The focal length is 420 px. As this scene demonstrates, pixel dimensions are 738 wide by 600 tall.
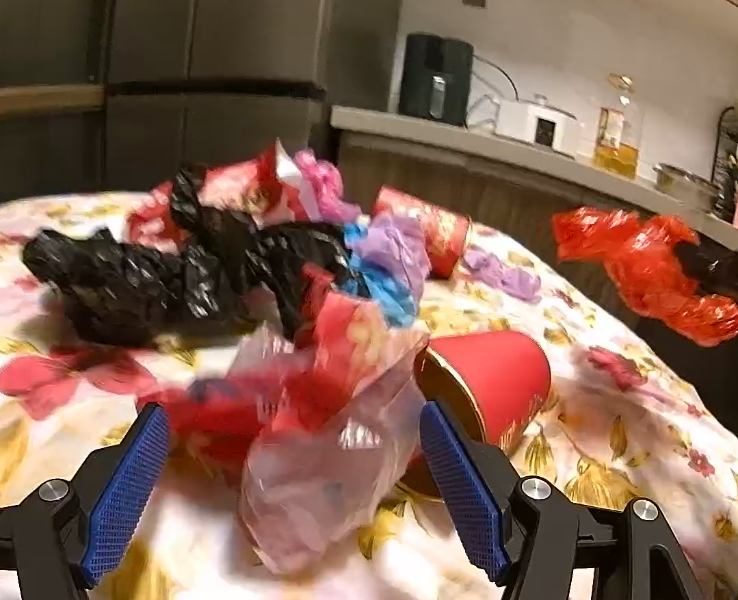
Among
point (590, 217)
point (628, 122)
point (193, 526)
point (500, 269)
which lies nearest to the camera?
point (193, 526)

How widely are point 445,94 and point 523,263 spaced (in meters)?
0.83

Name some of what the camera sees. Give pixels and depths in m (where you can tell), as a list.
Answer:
- red paper cup (493, 386): 0.153 m
- red plastic bag (643, 270): 0.191 m
- crumpled clear-pink plastic bag (322, 475)
- black bag (151, 284): 0.183 m

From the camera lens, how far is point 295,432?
103 mm

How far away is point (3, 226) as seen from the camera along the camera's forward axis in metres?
0.31

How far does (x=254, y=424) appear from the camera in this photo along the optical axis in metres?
0.11

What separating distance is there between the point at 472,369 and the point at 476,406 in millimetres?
16

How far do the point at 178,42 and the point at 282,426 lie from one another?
1.15 metres

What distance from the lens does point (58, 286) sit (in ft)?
0.55

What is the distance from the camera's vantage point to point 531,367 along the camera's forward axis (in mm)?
183

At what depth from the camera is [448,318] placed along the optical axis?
309mm

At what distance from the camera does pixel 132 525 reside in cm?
7.5

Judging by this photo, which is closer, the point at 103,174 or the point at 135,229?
the point at 135,229

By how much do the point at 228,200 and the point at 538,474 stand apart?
27.2 cm

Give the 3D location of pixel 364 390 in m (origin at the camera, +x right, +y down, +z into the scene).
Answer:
(-0.001, 0.025, 0.112)

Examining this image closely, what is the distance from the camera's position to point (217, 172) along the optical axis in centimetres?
30.1

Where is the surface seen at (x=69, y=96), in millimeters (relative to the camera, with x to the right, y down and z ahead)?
(-874, -632, 906)

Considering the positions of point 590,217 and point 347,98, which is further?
point 347,98
